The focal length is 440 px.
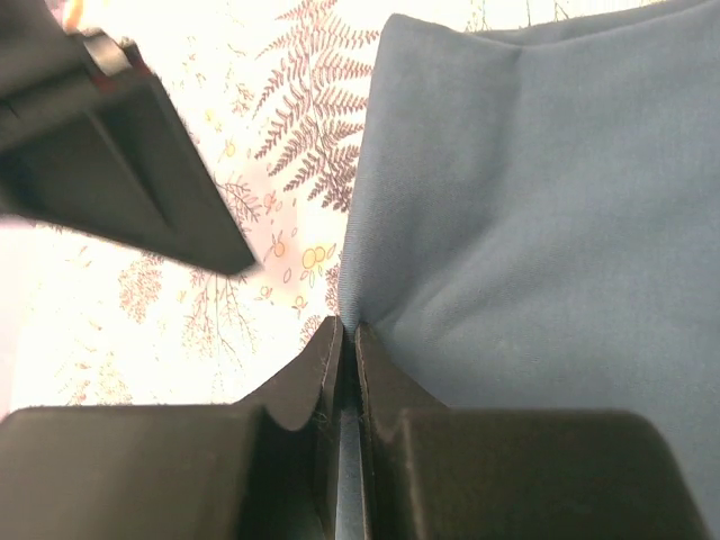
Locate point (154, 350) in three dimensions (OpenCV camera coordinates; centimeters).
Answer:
(-14.3, 5.6, 31.9)

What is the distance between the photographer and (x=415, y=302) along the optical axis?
0.623ft

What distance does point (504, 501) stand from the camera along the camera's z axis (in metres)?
0.029

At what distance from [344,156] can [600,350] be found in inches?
6.17

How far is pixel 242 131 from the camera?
0.972 ft

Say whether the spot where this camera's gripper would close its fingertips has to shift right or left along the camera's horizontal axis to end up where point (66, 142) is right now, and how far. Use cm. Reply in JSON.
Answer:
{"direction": "left", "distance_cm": 9.3}

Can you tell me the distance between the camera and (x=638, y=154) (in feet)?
0.550

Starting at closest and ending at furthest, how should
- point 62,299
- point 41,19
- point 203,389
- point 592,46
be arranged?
point 41,19
point 592,46
point 203,389
point 62,299

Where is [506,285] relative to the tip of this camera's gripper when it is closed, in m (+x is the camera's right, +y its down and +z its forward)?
(0.065, -0.013, 0.029)

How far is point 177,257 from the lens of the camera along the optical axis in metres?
0.166

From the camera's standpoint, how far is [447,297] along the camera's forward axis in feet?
0.611

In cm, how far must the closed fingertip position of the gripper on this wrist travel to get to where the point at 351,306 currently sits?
3.8

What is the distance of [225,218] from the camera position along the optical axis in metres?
0.168

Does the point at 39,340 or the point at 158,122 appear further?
the point at 39,340

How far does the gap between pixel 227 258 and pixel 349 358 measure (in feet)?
0.286

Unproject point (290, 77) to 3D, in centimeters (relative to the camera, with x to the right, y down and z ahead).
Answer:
(-3.8, -12.4, 27.7)

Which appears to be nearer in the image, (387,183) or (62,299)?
(387,183)

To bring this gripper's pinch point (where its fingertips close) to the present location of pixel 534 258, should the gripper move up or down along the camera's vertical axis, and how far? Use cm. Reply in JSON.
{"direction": "up", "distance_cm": 2.4}

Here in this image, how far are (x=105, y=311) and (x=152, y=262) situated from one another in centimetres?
7.3

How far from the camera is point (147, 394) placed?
1.039 feet

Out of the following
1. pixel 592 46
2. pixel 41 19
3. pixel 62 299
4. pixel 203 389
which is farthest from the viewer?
pixel 62 299

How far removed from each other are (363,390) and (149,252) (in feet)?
0.374

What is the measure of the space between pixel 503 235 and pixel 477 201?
1.9 centimetres

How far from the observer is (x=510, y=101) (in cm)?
19.3

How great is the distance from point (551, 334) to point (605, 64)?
0.367 feet

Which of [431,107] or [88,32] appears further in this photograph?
[431,107]

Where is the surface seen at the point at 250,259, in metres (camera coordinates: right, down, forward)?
(-0.040, -0.006, 0.176)
